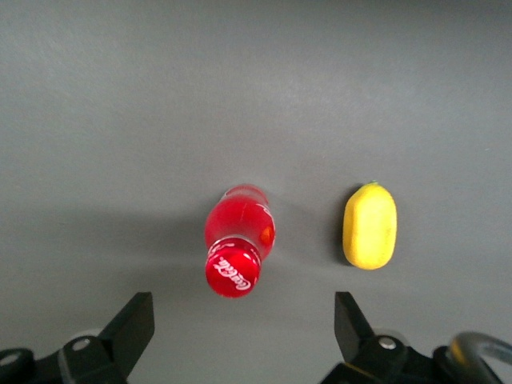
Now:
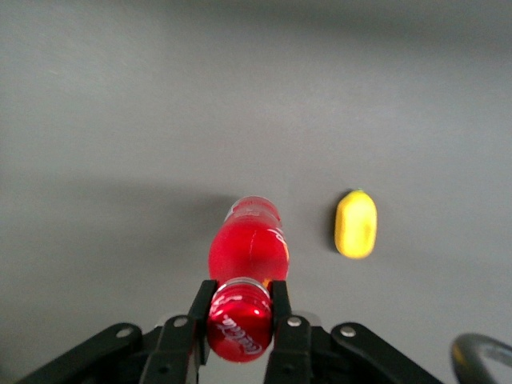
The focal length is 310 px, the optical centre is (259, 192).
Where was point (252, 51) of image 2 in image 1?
[240, 14]
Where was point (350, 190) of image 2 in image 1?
[361, 184]
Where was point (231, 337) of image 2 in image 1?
moved
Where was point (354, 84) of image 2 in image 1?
[363, 55]
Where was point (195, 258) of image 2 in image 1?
[167, 273]
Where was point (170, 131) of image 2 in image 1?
[138, 110]
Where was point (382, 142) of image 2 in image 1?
[398, 125]
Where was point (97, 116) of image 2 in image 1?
[46, 91]
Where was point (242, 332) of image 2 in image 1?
moved
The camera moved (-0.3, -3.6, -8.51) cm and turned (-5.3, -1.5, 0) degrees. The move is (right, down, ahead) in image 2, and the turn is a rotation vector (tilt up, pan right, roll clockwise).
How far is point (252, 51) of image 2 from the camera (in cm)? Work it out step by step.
In image 1: (240, 14)
Lens distortion: small
Corrected for the turn = (240, 14) rotated by (5.3, 1.5, 0) degrees = (247, -26)
Shift in y = -26 - 51 = -77 px
Pixels from centre = -26 - 192 = -218 px
Depth = (focal length * move down - pixels from centre * move ahead) / shift = (310 * (-3.6) - (-218) * (-8.51)) / (-77) = (-1116 - 1855.18) / (-77) = -2971.18 / (-77) = 38.6 cm
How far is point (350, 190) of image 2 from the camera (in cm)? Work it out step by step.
In image 1: (361, 184)
Lens distortion: small
Corrected for the turn = (361, 184) rotated by (5.3, 1.5, 0) degrees = (371, 155)
Shift in y = 155 - 190 = -35 px
Pixels from centre = 155 - 192 = -37 px
Depth = (focal length * move down - pixels from centre * move ahead) / shift = (310 * (-3.6) - (-37) * (-8.51)) / (-35) = (-1116 - 314.87) / (-35) = -1430.87 / (-35) = 40.9 cm
